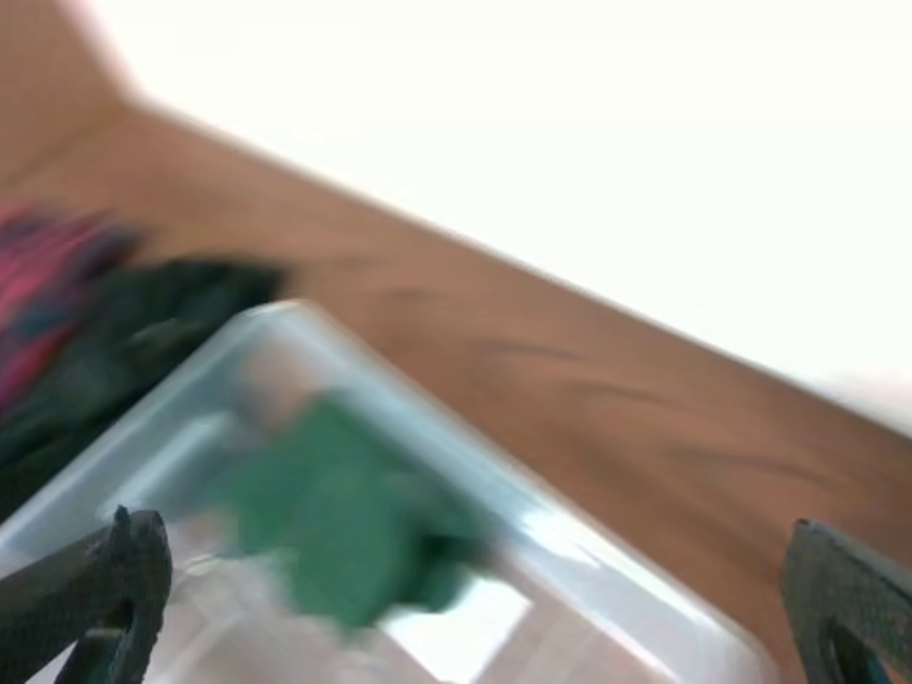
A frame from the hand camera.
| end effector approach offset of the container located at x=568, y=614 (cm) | 24 |
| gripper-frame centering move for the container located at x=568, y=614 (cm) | 6 to the right, 28 down |
